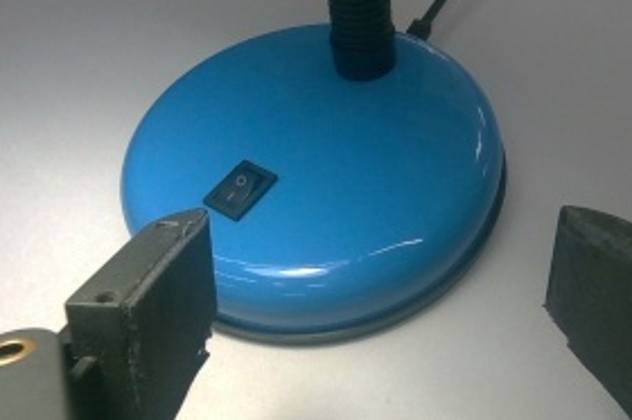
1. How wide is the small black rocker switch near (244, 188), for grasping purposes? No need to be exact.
about 21 mm
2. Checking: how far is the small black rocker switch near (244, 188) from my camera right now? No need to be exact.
about 160 mm
